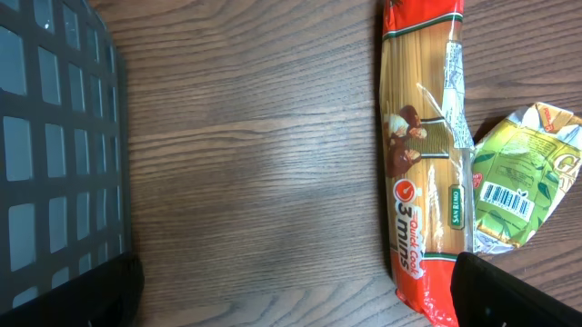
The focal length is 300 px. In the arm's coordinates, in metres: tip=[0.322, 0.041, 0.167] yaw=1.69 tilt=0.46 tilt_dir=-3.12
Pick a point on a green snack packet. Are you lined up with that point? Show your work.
Green snack packet: at (526, 163)
Where the gripper would land: (281, 202)
Gap right in the image ≈ 0.195 m
Gap up in the image ≈ 0.037 m
Image right, in the arm's axes = (cos(yaw), sin(yaw)) = (cos(1.69), sin(1.69)) = (-0.119, 0.993)
Image up, in the arm's axes = (-sin(yaw), cos(yaw)) = (-0.993, -0.119)
Move = gap right · image right + gap up · image up = 0.195 · (-0.119, 0.993) + 0.037 · (-0.993, -0.119) = (-0.060, 0.189) m
Goal = tip + move = (0.322, 0.041) + (-0.060, 0.189) = (0.262, 0.230) m
Length of the move = √((-0.060)² + 0.189²) = 0.198 m
Lined up (within 0.02 m)? 0.198 ≥ 0.02, so no
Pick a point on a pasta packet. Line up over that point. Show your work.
Pasta packet: at (425, 128)
Where the gripper would land: (281, 202)
Gap right in the image ≈ 0.108 m
Gap up in the image ≈ 0.063 m
Image right, in the arm's axes = (cos(yaw), sin(yaw)) = (cos(1.69), sin(1.69)) = (-0.119, 0.993)
Image up, in the arm's axes = (-sin(yaw), cos(yaw)) = (-0.993, -0.119)
Move = gap right · image right + gap up · image up = 0.108 · (-0.119, 0.993) + 0.063 · (-0.993, -0.119) = (-0.075, 0.100) m
Goal = tip + move = (0.322, 0.041) + (-0.075, 0.100) = (0.247, 0.141) m
Length of the move = √((-0.075)² + 0.100²) = 0.125 m
Already lined up (within 0.02 m)? 0.125 ≥ 0.02, so no
